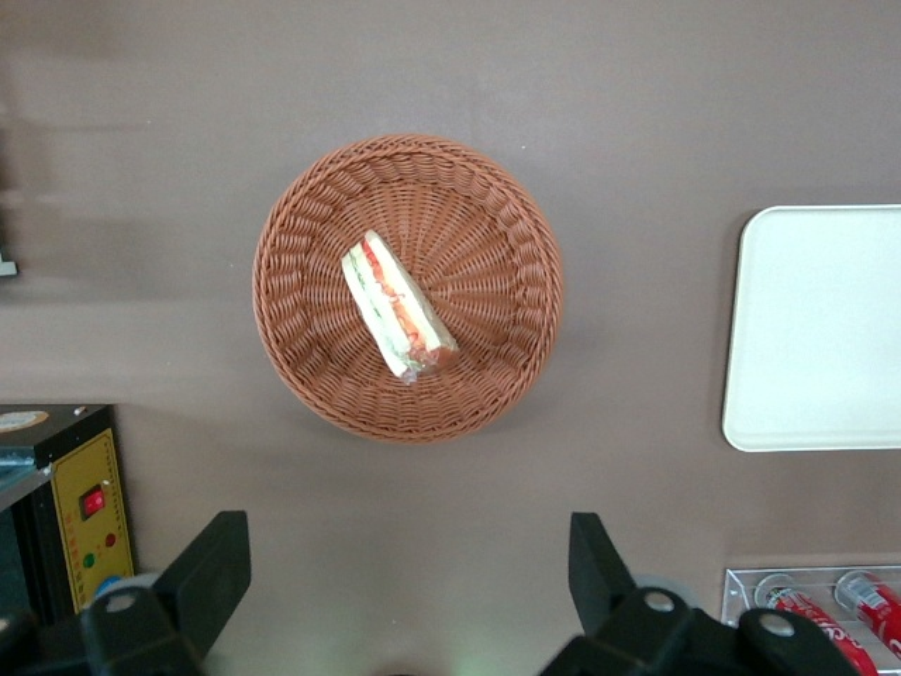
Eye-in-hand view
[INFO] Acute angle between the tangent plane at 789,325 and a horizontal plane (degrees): 0
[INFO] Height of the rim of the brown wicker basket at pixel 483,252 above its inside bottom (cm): 4
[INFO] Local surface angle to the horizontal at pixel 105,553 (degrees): 89
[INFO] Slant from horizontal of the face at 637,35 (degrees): 0
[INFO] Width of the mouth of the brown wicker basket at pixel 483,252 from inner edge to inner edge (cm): 27
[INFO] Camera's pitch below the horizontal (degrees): 78
